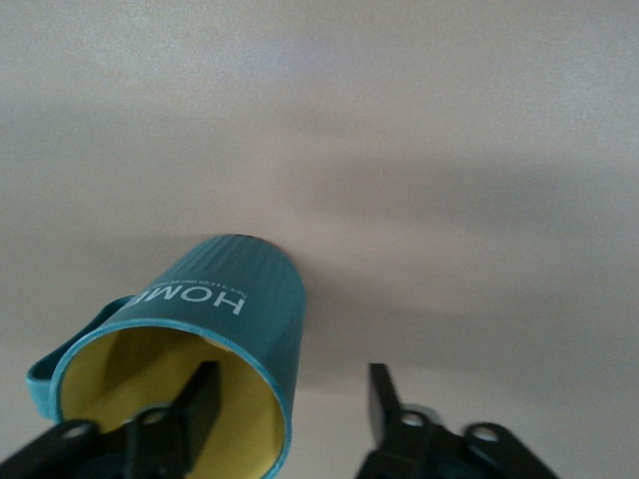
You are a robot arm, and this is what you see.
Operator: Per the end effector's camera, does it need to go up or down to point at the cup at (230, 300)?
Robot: It's up.
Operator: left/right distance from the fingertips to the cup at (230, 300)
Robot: Maybe 2.3 centimetres to the left.
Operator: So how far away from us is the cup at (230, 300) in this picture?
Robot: The cup at (230, 300) sits about 14.2 centimetres away.
